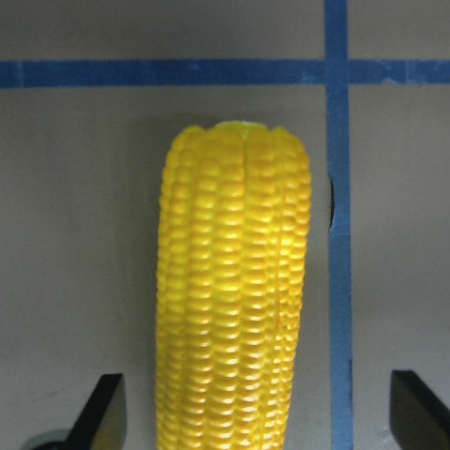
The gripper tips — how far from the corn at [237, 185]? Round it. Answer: 8 cm
